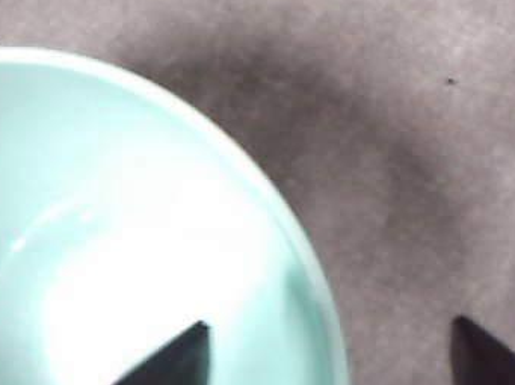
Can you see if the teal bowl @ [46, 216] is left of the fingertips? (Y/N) Y.
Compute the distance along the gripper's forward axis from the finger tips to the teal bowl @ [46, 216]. Roughly 44 mm ahead of the tips.
